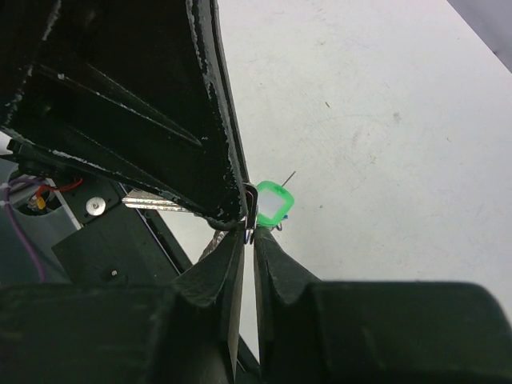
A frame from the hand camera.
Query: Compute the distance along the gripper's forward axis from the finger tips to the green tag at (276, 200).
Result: Approximately 2.3 cm
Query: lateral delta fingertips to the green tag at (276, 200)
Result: Right: 1.5 cm
